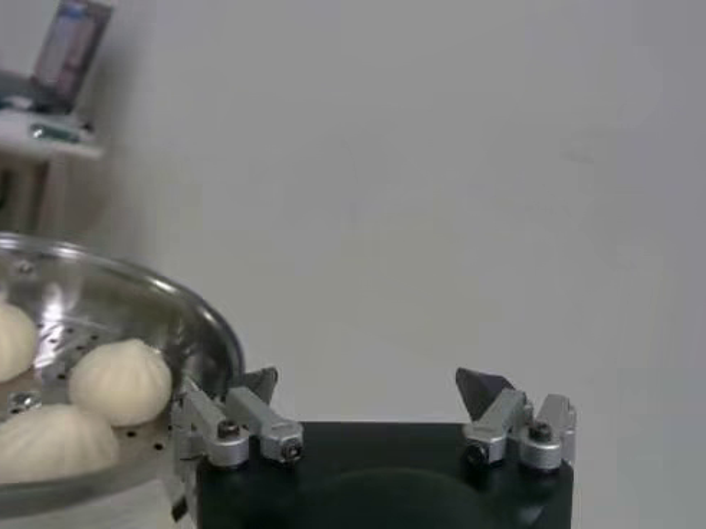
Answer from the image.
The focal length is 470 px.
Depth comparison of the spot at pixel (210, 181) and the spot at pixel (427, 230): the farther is the spot at pixel (210, 181).
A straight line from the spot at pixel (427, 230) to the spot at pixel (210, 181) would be 18.2 in long.
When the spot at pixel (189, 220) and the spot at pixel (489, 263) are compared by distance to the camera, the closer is the spot at pixel (489, 263).
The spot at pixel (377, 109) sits 22.1 in from the camera.
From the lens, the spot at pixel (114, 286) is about 17.8 in away.
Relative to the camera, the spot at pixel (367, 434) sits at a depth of 6.3 in.
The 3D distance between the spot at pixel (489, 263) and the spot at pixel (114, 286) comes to 14.2 in.
